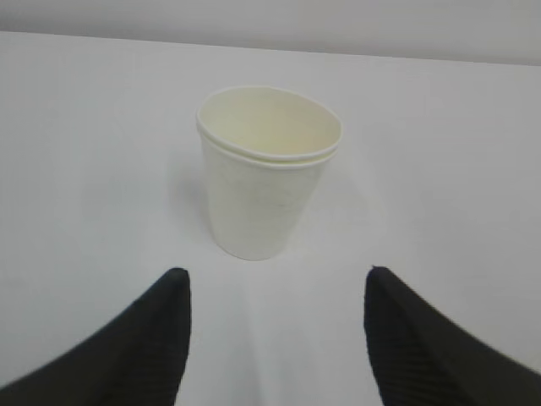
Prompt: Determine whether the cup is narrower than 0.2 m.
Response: Yes.

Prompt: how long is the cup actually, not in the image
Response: 0.09 m.

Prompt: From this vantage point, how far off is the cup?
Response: 0.26 m.

